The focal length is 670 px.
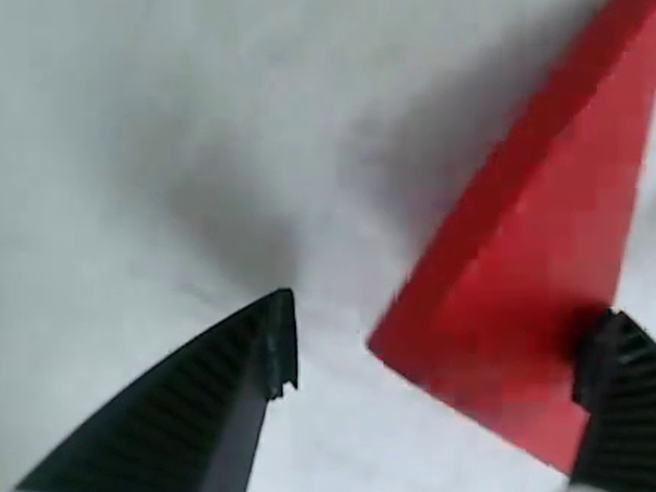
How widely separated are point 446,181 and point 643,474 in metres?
0.05

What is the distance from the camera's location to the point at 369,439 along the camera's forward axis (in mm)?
144

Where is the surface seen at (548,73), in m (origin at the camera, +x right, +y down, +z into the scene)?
(0.035, -0.027, 0.105)

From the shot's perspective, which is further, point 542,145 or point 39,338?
point 39,338

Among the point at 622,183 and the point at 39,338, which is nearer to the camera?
the point at 622,183

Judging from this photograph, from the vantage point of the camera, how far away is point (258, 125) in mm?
109

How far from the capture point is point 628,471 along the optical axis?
0.283 feet

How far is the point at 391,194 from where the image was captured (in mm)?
115

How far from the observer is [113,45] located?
103 millimetres

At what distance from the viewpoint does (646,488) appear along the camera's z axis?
8.4 centimetres

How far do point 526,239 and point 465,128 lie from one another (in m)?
0.02

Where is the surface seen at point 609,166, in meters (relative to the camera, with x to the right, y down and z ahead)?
(0.046, -0.013, 0.108)

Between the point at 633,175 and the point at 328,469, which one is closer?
the point at 633,175

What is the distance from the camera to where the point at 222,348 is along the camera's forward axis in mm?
108

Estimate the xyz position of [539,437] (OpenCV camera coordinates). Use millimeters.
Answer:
(40, 36, 128)

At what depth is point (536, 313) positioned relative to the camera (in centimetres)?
11.5

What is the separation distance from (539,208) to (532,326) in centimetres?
2.3

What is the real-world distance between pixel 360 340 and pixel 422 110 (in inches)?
1.89

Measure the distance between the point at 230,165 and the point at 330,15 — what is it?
30mm

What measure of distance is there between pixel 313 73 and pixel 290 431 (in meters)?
0.08

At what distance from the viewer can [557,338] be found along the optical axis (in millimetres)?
120
